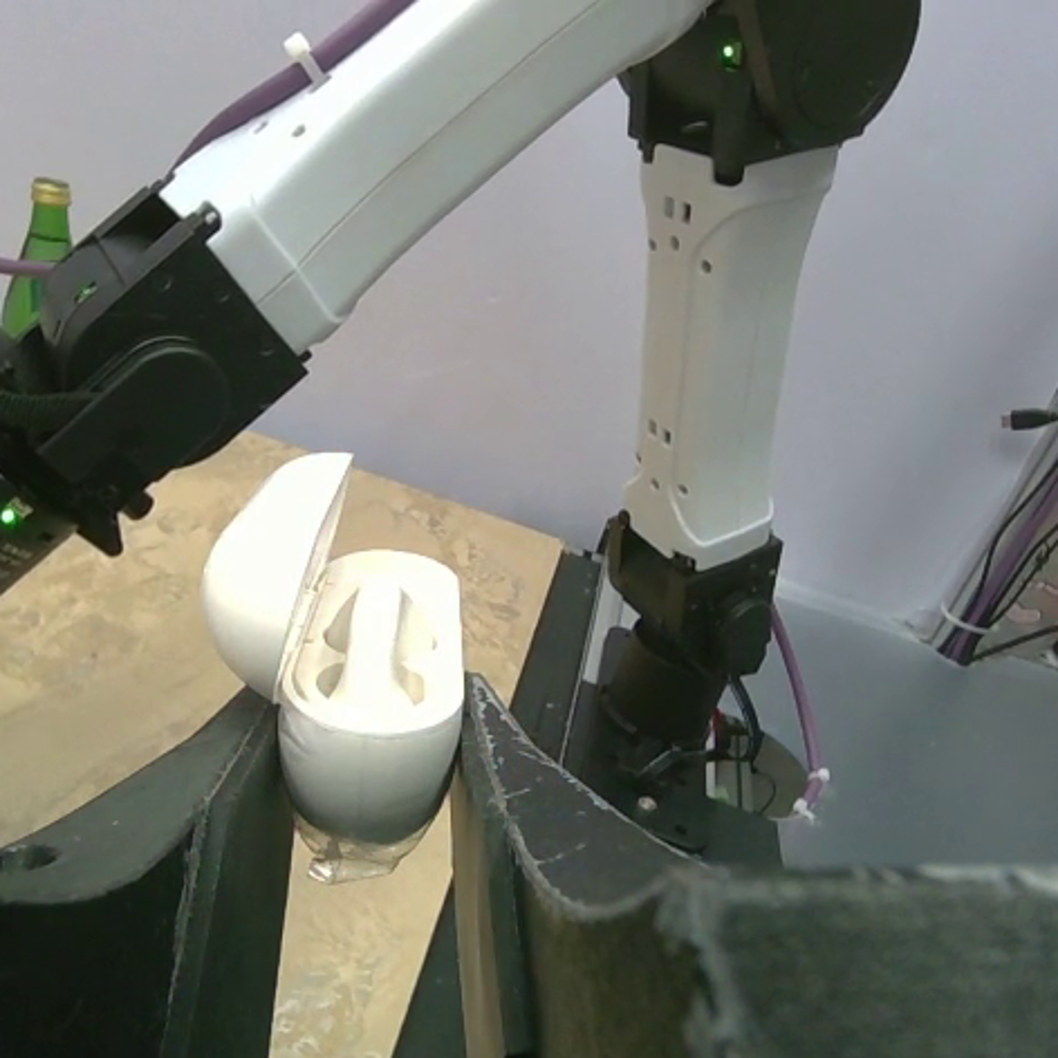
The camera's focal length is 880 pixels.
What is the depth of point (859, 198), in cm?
63.6
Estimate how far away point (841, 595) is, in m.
0.763
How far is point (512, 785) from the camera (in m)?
0.092
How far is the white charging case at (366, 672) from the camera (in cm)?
12.9
